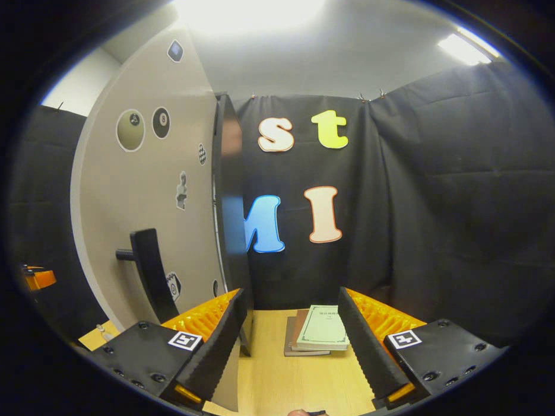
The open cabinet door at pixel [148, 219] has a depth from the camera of 6.5 inches.
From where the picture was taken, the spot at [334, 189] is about 35.5 inches away.
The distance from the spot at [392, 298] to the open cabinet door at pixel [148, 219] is 39.0 inches.
